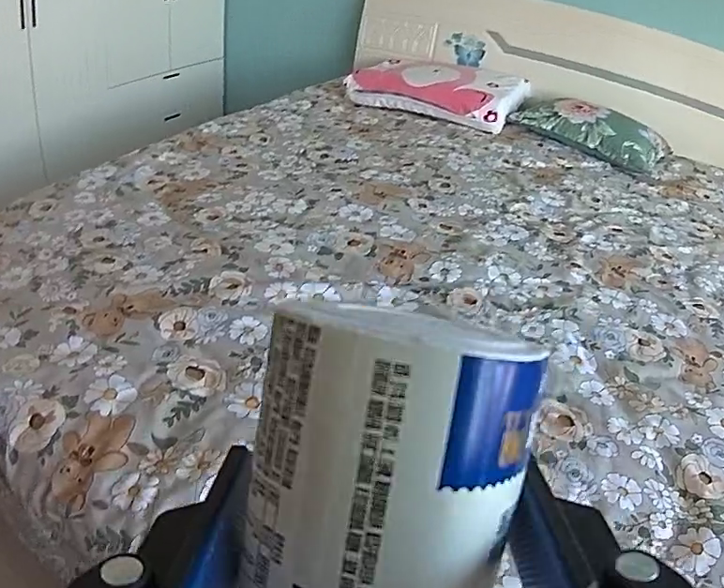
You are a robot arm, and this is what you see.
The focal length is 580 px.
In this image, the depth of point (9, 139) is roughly 2.02 m.
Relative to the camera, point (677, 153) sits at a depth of 1.93 m.
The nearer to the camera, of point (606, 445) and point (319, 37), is point (606, 445).
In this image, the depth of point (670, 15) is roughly 1.80 m.
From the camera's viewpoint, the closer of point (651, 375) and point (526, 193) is point (651, 375).
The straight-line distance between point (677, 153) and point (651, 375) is 1.43 m.
